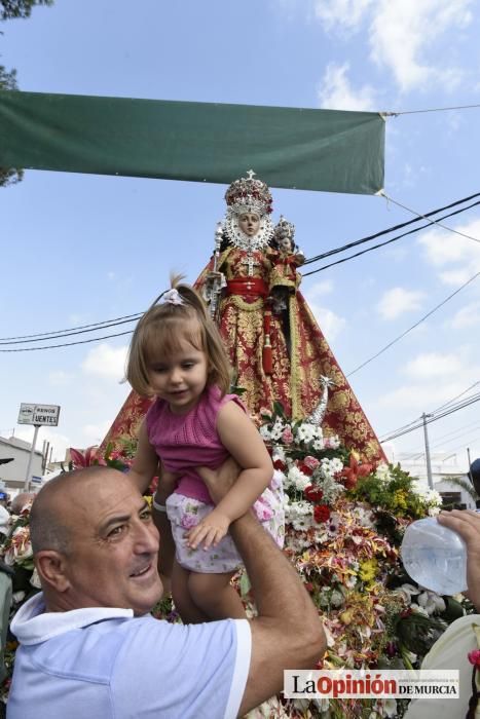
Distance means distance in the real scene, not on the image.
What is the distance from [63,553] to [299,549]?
1.91 meters

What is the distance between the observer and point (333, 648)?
8.27 ft

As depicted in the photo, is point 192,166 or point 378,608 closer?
point 378,608

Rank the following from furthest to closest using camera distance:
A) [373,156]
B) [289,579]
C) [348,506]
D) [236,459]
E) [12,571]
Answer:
[373,156], [348,506], [12,571], [236,459], [289,579]

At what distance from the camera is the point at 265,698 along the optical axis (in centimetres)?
114

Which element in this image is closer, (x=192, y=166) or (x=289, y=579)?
(x=289, y=579)

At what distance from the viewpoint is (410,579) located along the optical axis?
294cm

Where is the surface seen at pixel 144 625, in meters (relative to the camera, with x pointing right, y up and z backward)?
(-0.20, -0.56, -1.15)

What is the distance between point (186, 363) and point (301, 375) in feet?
8.34

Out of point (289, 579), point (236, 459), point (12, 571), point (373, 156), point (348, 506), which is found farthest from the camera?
point (373, 156)

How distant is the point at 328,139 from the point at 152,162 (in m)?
1.74

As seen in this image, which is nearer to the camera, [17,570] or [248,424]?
[248,424]

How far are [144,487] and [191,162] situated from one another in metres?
3.91

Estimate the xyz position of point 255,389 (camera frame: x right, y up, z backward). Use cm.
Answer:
(13, -25, -455)

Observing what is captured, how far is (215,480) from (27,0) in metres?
7.30

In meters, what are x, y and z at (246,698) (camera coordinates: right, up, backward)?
(0.01, -0.68, -1.09)

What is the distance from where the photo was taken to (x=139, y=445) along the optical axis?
2.30m

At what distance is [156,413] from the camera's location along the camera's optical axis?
227cm

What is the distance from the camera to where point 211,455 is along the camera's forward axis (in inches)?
79.8

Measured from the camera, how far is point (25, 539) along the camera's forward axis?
2908 mm

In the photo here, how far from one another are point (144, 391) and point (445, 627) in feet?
6.12

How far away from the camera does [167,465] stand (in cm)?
215

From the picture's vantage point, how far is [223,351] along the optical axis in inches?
86.5
